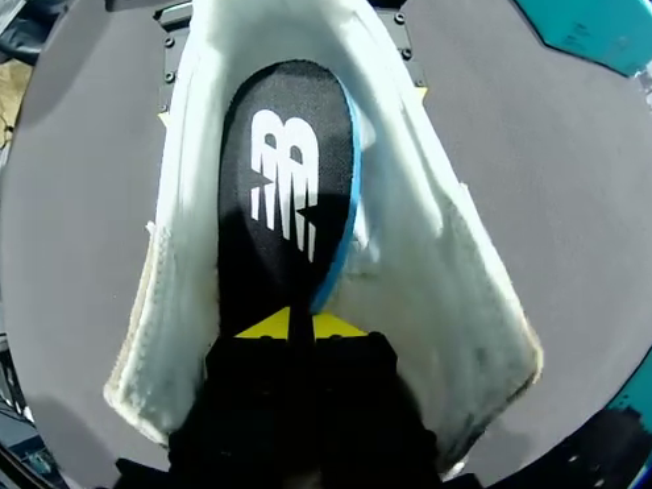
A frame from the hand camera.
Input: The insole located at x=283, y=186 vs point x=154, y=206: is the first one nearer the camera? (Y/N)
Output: Y.
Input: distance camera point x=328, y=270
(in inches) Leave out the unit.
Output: 4.4
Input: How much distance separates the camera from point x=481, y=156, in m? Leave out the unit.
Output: 0.158
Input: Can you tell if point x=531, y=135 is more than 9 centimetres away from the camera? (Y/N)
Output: Y.
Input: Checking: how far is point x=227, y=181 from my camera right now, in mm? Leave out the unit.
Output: 103
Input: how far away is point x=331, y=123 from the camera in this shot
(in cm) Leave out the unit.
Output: 10.0
